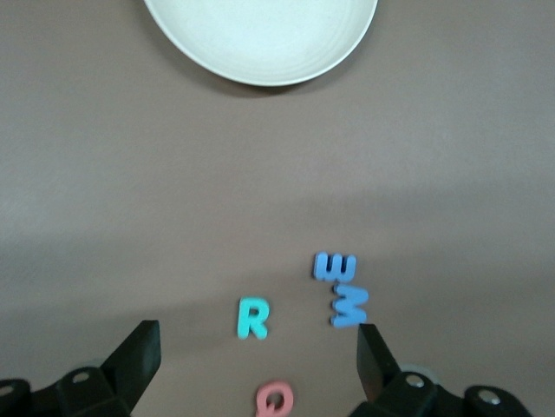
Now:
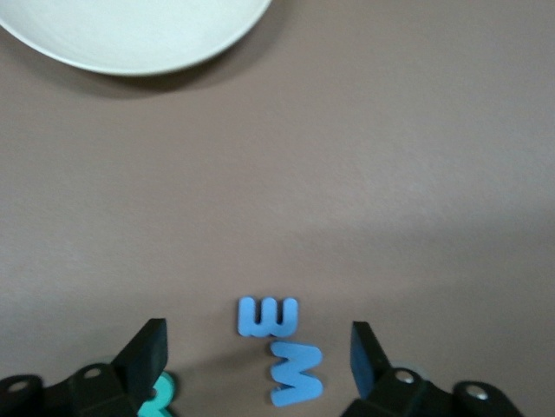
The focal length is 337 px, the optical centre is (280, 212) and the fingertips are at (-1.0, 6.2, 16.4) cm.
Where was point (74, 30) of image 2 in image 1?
[210, 39]
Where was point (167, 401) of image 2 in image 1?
[266, 318]
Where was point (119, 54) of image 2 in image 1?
[240, 61]
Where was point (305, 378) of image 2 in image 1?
[356, 310]
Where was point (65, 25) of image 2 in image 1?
[205, 34]
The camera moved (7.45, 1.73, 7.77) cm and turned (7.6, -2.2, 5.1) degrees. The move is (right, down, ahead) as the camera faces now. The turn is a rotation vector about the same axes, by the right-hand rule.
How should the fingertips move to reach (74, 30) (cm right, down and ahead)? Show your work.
In image 1: (210, 39)
Lens distortion: small
Without the rotation = (210, 39) rotated by (-7.6, 2.2, -5.1) degrees = (215, 99)
Parallax in x = 215 - 74 = 141 px
Pixels from centre = 215 - 280 = -65 px
Depth = (focal length × move right - pixels from centre × move ahead) / parallax = (337 × 7.45 - (-65) × 7.77) / 141 = (2510.65 - (-505.05)) / 141 = 3015.7 / 141 = 21.4 cm
Right of the camera = (x - centre x) × depth / focal length = (74 - 280) × 21.4 / 337 = -13.1 cm
Down from the camera = (y - centre y) × depth / focal length = (30 - 212) × 21.4 / 337 = -11.6 cm
Offset = (right, down, depth) - fingertips = (-13.1, -11.6, 21.4) - (-1.0, 6.2, 16.4) = (-12.1, -17.8, 5.0) cm
Would closing now pinch that exact spot? no
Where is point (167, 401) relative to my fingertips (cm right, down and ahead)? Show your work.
In image 1: (266, 318)
Lens distortion: small
Without the rotation = (266, 318) rotated by (-7.6, 2.2, -5.1) degrees = (291, 370)
Parallax in x = 291 - 167 = 124 px
Pixels from centre = 291 - 280 = 11 px
Depth = (focal length × move right - pixels from centre × move ahead) / parallax = (337 × 7.45 - 11 × 7.77) / 124 = (2510.65 - 85.47) / 124 = 2425.18 / 124 = 19.6 cm
Right of the camera ≈ -6.6 cm
Down from the camera ≈ 11.2 cm
Offset = (right, down, depth) - fingertips = (-6.6, 11.2, 19.6) - (-1.0, 6.2, 16.4) = (-5.6, 5.0, 3.2) cm
Would closing now pinch that exact spot? no
